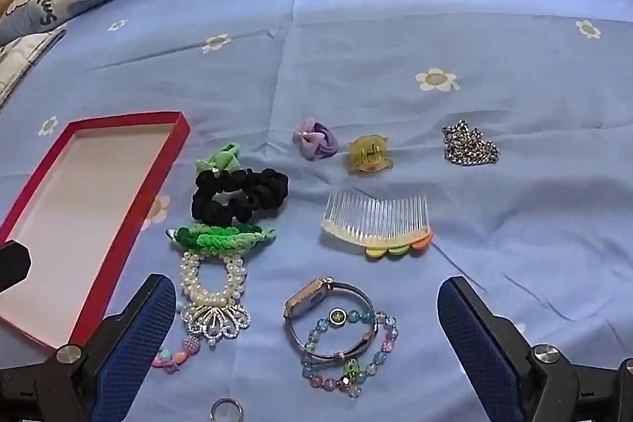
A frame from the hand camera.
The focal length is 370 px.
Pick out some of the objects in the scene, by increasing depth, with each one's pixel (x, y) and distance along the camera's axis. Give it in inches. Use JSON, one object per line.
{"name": "beaded bracelet", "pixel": [351, 378], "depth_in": 8.2}
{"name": "pearl hair tie", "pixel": [212, 317], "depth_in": 9.9}
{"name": "green braided hair tie", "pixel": [204, 238], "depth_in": 11.0}
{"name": "clear plastic hair comb", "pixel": [353, 217], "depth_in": 11.5}
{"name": "black scrunchie", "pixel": [266, 190], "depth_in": 11.8}
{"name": "yellow hair claw clip", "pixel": [368, 153], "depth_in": 12.3}
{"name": "silver metal chain", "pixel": [464, 145], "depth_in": 12.6}
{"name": "purple hair tie", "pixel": [314, 140], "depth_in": 13.2}
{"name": "green braided hair tie", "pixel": [226, 158], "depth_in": 13.6}

